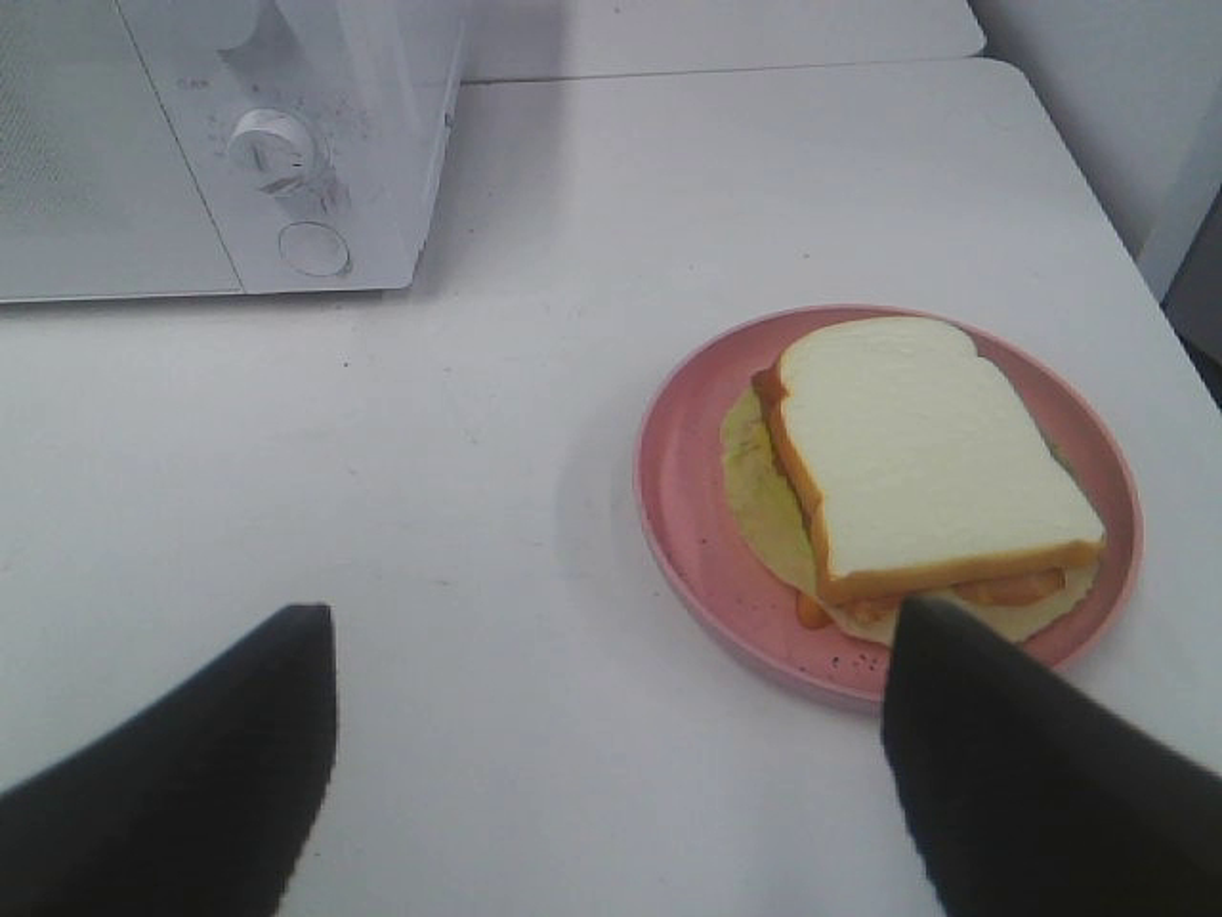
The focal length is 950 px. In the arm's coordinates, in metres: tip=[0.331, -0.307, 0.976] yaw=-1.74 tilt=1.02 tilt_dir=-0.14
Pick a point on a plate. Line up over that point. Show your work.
Plate: pixel (688, 518)
Going straight down, the gripper lands: below the image
Gap right in the image ~ 0.029 m
Gap up in the image ~ 0.177 m
Image right, in the arm's axes = (cos(yaw), sin(yaw)) = (cos(-1.74), sin(-1.74)) = (-0.168, -0.986)
Image up, in the arm's axes = (-sin(yaw), cos(yaw)) = (0.986, -0.168)
Move = gap right * image right + gap up * image up = 0.029 * (-0.168, -0.986) + 0.177 * (0.986, -0.168) = (0.170, -0.058) m
Target = tip + move = (0.331, -0.307) + (0.170, -0.058) = (0.501, -0.365) m
Distance to move = sqrt(0.170**2 + (-0.058)**2) = 0.180 m
Already lined up (within 0.02 m)? 0.180 >= 0.02, so no
